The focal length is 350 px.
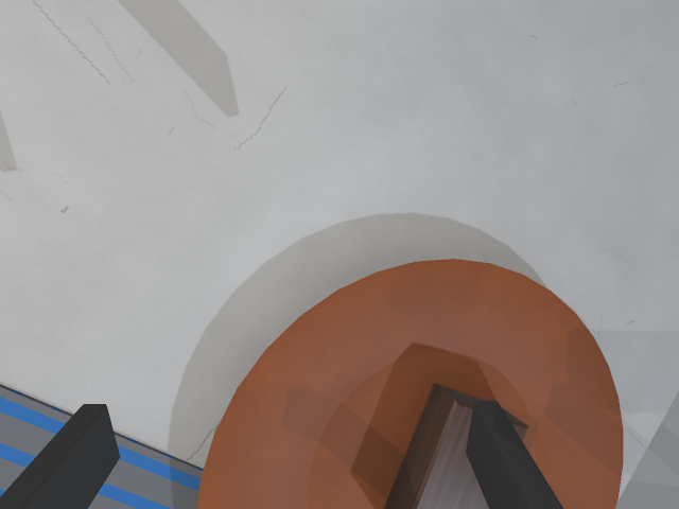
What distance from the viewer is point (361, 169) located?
0.165 m

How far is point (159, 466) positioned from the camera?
0.489 feet

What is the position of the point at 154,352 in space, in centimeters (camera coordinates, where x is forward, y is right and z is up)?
(14.8, -7.7, -4.1)

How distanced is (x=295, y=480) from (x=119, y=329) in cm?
10.0

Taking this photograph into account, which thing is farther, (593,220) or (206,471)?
(593,220)

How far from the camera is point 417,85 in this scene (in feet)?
0.557

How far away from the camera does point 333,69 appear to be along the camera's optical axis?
16.0 centimetres

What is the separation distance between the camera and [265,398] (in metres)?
0.145

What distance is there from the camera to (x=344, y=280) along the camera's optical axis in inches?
6.53

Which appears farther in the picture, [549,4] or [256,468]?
[549,4]

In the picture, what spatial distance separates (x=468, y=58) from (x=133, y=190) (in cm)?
16.6

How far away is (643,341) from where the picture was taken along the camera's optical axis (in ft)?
0.695

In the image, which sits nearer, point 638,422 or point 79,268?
point 79,268

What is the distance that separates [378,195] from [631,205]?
0.507 feet

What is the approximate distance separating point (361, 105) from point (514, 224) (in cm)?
10.0

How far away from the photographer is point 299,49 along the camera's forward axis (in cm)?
15.6

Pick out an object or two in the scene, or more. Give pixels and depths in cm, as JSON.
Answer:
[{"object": "plate", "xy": [381, 376], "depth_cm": 16.7}, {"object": "block", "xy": [441, 457], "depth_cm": 15.2}]

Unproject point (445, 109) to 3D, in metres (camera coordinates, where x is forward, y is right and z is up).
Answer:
(0.174, 0.052, 0.071)
